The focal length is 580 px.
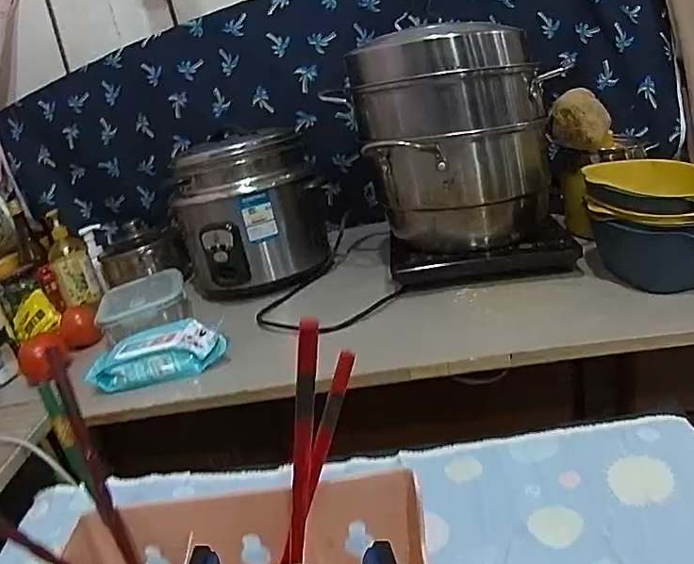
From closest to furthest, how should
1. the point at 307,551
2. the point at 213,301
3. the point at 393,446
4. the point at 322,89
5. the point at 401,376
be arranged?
the point at 307,551
the point at 401,376
the point at 393,446
the point at 213,301
the point at 322,89

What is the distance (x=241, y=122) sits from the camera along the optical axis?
1.148 metres

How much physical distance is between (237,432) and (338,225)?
57.9 centimetres

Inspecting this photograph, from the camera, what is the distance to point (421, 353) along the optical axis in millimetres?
665

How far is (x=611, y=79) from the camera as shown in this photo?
97.6cm

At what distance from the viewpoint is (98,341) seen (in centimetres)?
94.7

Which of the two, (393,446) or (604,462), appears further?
(393,446)

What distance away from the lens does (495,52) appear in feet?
2.450

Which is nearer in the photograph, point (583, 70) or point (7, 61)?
point (583, 70)

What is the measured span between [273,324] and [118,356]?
0.721 feet

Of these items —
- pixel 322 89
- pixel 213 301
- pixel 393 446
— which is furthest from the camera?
pixel 322 89

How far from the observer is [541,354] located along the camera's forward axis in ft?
2.045

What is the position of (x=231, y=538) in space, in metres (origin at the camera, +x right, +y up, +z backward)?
(-0.062, -0.138, -0.291)

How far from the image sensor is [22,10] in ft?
3.825

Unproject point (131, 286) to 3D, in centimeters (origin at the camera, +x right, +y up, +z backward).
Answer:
(-37.1, 0.2, -97.1)

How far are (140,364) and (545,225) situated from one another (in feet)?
2.058

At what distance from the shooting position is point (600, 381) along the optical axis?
76.0cm

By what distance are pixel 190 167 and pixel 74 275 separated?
36.4 centimetres

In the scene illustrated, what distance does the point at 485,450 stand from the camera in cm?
50.5

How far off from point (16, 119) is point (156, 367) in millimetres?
834

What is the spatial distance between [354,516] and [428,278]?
0.570 meters

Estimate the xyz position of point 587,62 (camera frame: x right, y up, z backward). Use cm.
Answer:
(45.7, 43.9, -99.9)
